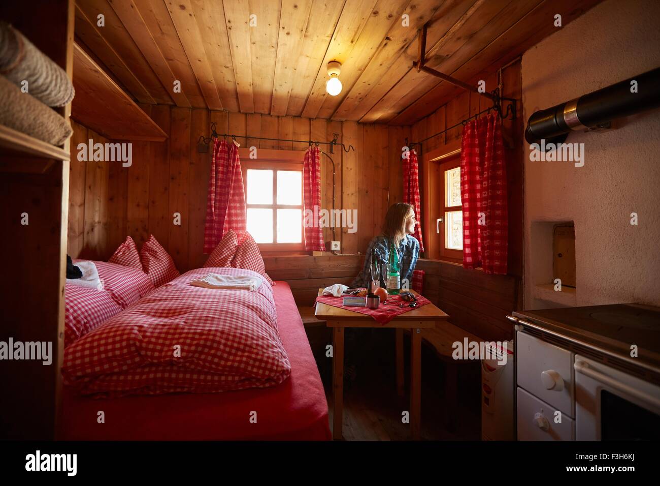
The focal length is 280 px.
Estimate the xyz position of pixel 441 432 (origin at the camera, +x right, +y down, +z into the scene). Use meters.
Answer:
(0.79, 1.33, 1.99)

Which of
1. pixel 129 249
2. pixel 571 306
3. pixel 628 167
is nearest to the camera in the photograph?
pixel 628 167

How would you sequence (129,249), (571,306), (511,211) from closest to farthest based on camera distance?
1. (571,306)
2. (511,211)
3. (129,249)

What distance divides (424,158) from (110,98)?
310 cm

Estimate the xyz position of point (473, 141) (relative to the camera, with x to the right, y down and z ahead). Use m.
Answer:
(1.26, -0.89, 2.48)

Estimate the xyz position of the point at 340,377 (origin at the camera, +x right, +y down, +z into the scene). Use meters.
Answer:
(0.07, 0.85, 1.80)

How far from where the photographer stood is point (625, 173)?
1.56 m

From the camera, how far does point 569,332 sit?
1.13 metres

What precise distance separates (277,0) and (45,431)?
2.34 m

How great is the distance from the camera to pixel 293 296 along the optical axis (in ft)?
10.6

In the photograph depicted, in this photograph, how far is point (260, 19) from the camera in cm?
187

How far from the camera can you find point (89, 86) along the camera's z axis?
1.92 meters

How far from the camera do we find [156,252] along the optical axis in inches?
114

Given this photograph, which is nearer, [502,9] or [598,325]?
[598,325]

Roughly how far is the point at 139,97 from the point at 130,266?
179 centimetres

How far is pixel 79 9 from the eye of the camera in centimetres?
175

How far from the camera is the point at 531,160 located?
213cm

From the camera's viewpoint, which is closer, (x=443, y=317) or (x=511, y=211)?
(x=443, y=317)

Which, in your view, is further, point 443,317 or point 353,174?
point 353,174

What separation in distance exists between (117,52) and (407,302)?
2934 mm

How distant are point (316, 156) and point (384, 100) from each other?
3.15 ft

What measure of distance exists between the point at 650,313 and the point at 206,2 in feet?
9.63

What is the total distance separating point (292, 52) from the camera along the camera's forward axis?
7.29ft
